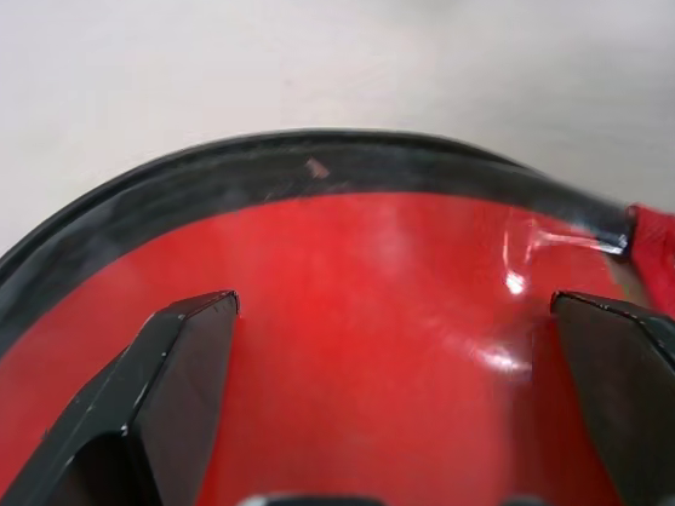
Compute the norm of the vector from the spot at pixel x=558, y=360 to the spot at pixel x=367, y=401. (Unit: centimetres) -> It's about 4.2 centimetres.
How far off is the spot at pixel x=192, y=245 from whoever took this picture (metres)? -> The camera is 0.121 metres from the spot at pixel x=192, y=245.
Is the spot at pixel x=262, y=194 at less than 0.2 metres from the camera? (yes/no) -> yes
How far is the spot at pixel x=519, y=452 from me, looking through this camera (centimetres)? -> About 8.9 centimetres from the camera.
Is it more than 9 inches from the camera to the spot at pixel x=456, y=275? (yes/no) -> no
